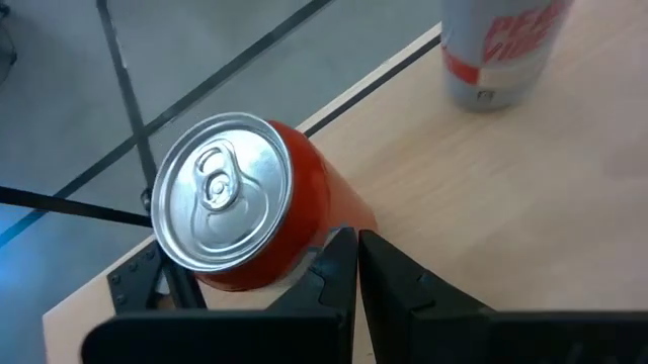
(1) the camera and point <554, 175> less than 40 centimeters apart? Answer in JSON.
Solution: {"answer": true}
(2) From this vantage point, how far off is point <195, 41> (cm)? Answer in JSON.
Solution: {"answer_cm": 167.0}
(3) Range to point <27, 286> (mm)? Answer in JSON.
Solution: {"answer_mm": 1581}
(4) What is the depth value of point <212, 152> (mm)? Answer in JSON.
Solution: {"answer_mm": 111}
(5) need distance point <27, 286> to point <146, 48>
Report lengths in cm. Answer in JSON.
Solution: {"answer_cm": 134.9}
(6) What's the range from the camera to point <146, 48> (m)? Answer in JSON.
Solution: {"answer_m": 1.789}
